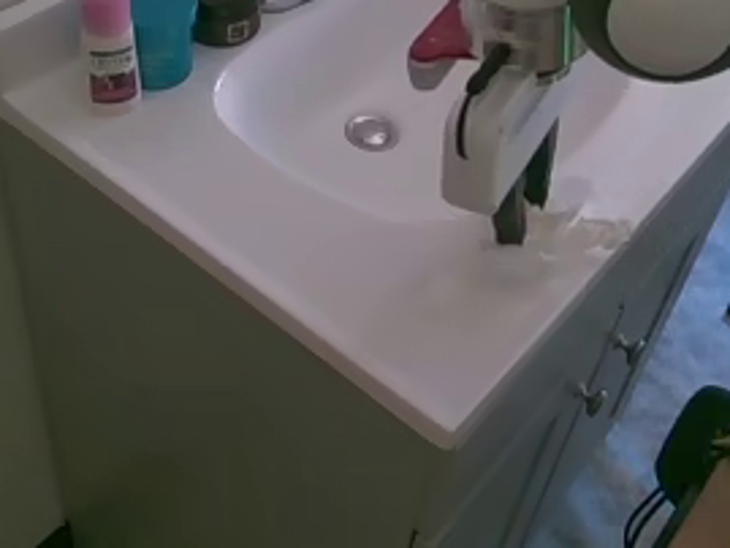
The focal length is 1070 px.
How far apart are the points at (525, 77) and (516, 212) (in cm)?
13.0
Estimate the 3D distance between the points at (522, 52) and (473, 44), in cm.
3.7
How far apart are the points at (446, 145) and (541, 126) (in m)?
0.094
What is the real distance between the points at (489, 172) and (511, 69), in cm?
6.9
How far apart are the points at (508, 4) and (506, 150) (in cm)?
9.4
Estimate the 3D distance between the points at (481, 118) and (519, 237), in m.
0.167
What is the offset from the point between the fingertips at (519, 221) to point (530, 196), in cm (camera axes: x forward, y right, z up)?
0.8, 0.9, 1.8
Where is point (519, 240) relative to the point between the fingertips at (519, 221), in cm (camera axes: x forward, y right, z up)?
-2.7, -0.3, -1.2
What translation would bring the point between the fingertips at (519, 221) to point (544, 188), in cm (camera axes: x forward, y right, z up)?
-0.5, 1.8, 2.5
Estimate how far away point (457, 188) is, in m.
0.680
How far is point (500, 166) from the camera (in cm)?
67.2
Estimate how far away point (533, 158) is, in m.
0.801
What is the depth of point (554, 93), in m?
0.741
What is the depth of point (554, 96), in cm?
74.3
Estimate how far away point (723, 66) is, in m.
0.553
